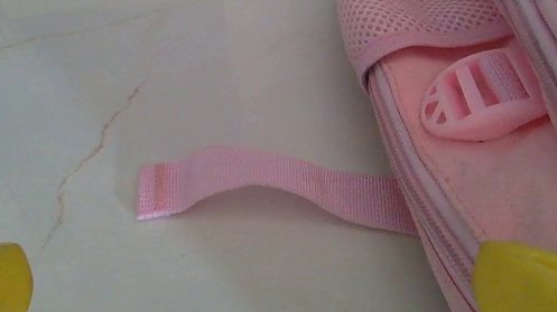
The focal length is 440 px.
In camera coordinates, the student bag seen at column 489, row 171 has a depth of 134mm.
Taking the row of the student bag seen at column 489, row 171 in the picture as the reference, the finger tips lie below it.
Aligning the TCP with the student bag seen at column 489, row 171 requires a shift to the right.
